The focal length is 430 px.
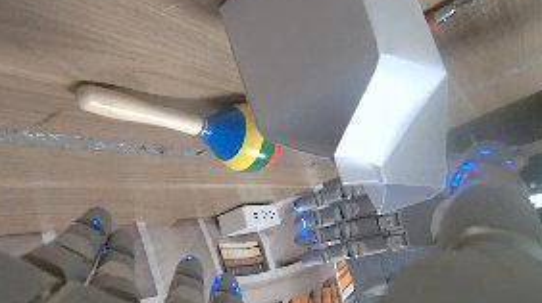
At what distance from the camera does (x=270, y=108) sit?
21.4cm

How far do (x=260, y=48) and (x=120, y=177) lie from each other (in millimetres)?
294

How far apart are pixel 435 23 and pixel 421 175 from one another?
15.5 cm

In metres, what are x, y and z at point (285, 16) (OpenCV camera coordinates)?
(0.006, -0.058, 0.214)

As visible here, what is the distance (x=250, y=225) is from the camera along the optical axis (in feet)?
2.869

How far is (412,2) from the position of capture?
230 mm

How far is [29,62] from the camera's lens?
235 millimetres

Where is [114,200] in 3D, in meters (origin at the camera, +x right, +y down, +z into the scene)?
(-0.198, 0.058, 0.527)

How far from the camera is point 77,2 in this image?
211 mm

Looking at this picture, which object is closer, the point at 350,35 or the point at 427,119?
the point at 350,35

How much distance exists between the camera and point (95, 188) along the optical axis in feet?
1.533

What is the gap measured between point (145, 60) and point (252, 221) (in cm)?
64.2

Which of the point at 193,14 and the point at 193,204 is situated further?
the point at 193,204

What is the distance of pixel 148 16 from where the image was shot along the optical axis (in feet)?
0.780

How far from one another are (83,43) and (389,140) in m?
0.170

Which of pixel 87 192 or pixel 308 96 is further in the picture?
pixel 87 192

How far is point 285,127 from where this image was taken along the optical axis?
0.210 m

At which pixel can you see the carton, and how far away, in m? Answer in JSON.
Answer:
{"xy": [335, 41], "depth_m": 0.194}
